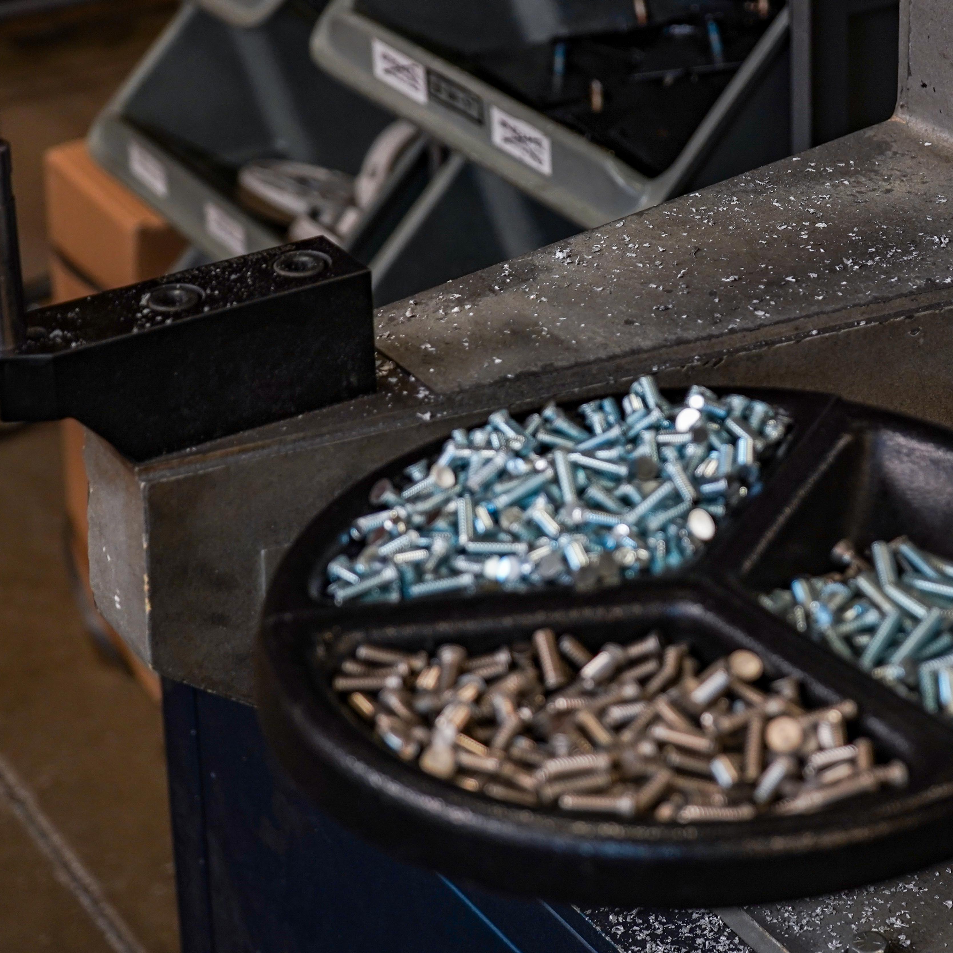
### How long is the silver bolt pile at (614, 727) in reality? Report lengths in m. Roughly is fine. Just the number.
0.2

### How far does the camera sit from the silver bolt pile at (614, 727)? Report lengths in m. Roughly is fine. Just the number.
1.2

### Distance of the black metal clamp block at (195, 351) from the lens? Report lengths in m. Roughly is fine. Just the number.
1.4

